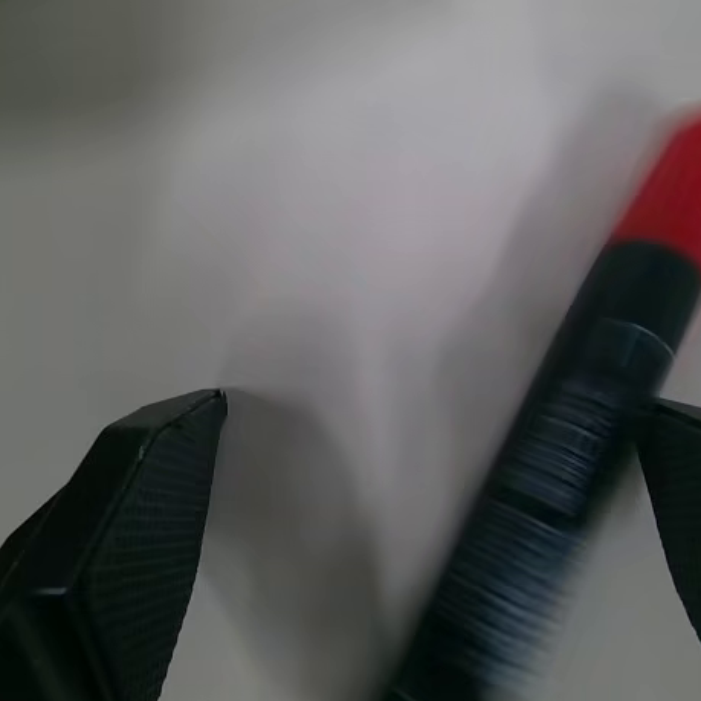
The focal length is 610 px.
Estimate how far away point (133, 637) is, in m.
0.065
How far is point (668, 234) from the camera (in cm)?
9.6
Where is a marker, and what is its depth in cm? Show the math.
Pixel: (613, 397)
Edge pixels: (521, 408), (626, 459)
Apparent span = sqrt((626 - 521)^2 + (459 - 408)^2) = 117 px
Real span ≈ 1.7 cm
Depth = focal length * real span / apparent span = 610 * 1.7 / 117 = 8.9 cm
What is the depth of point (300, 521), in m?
0.098
